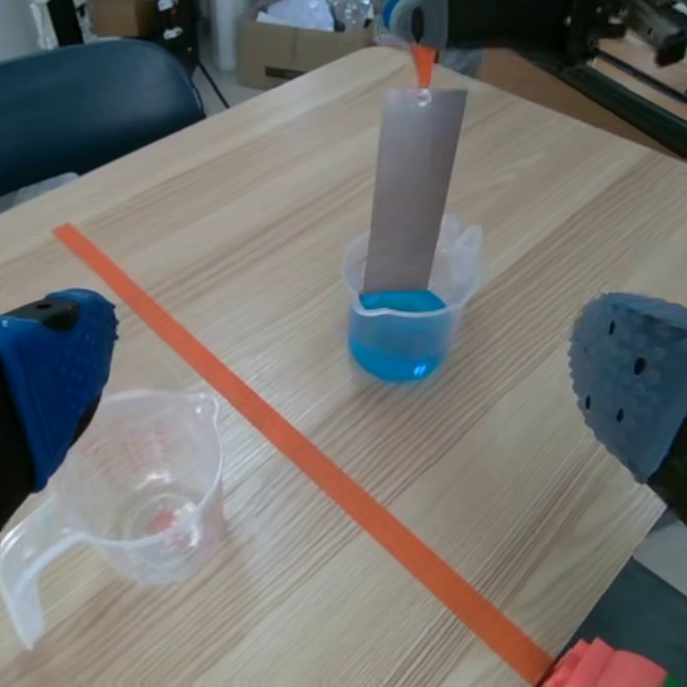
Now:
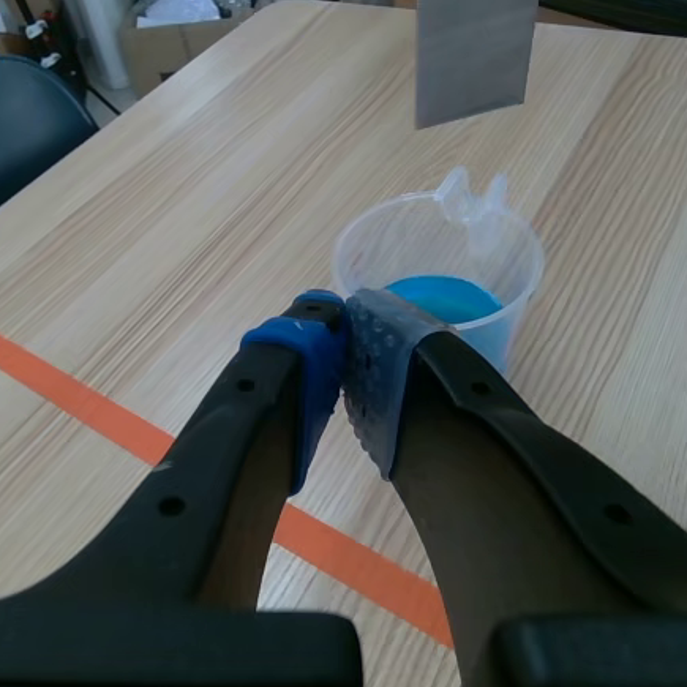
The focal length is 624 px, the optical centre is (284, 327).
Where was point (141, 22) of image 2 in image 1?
[261, 17]
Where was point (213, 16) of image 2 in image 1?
[327, 27]
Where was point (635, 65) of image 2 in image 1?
[633, 174]
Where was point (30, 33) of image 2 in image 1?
[162, 6]
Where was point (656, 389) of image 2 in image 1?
[543, 402]
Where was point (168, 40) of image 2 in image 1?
[280, 38]
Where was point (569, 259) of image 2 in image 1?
[520, 303]
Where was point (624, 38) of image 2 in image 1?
[636, 149]
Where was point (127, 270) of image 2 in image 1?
[202, 230]
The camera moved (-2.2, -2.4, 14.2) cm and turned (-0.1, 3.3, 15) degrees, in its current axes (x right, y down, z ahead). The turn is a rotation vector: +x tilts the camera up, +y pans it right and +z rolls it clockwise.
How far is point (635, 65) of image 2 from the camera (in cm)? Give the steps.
Match in image 1: (633, 174)
Lens distortion: small
Corrected for the turn = (633, 174) rotated by (0.1, -3.3, -15) degrees = (538, 99)
Parallax in x = 538 - 635 = -97 px
Pixels from centre = 538 - 284 = 254 px
Depth = (focal length * move right - pixels from centre * move ahead) / parallax = (624 * (-2.2) - 254 * 14.2) / (-97) = (-1372.8 - 3606.8) / (-97) = -4979.6 / (-97) = 51.3 cm
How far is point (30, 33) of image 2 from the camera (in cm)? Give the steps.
Match in image 1: (162, 6)
Lens distortion: small
Corrected for the turn = (162, 6) rotated by (0.1, -3.3, -15) degrees = (43, 47)
Parallax in y = 47 - 33 = 14 px
Pixels from centre = 47 - 327 = -280 px
Depth = (focal length * move down - pixels from centre * move ahead) / parallax = (624 * (-2.4) - (-280) * 14.2) / 14 = (-1497.6 - (-3976)) / 14 = 2478.4 / 14 = 177.0 cm
